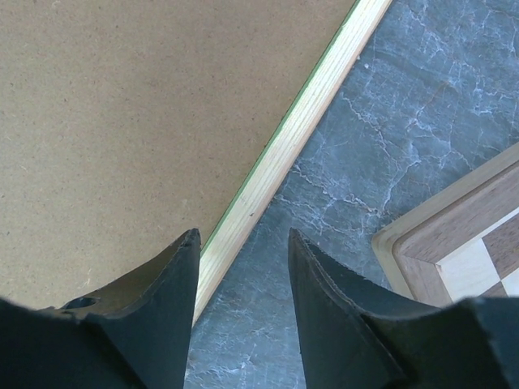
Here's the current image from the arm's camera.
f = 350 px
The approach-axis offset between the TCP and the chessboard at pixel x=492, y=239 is 2.7 cm.
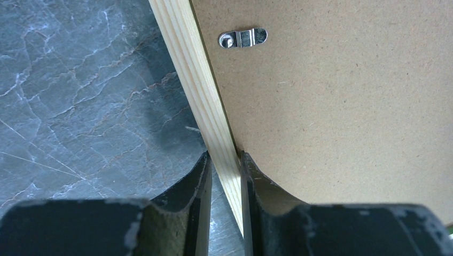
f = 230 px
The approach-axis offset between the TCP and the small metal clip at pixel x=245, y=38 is 3.2 cm.
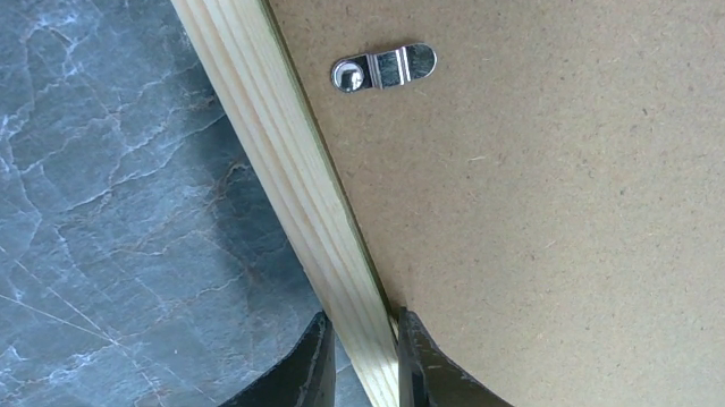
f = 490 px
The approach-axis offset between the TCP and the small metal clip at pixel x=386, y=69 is 3.1 cm.
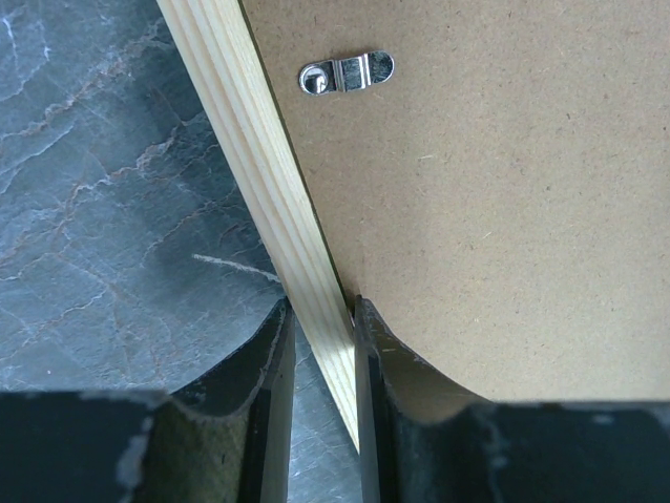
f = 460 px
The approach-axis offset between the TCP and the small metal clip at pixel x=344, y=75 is 2.8 cm.
